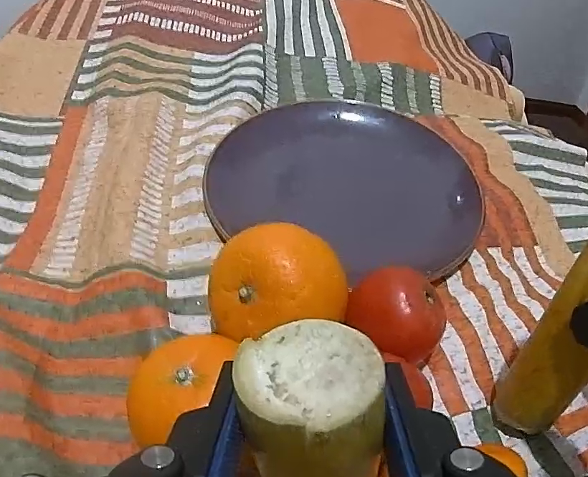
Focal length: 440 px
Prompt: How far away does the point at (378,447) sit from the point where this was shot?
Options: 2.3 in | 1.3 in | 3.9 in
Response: 3.9 in

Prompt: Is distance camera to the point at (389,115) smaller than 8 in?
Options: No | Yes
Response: No

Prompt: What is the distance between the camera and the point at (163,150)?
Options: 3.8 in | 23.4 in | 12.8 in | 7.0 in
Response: 12.8 in

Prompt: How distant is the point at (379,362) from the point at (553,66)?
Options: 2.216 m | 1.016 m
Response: 2.216 m

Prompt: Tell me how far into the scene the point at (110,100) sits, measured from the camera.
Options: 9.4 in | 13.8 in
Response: 13.8 in

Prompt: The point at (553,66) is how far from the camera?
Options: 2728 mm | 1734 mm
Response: 1734 mm

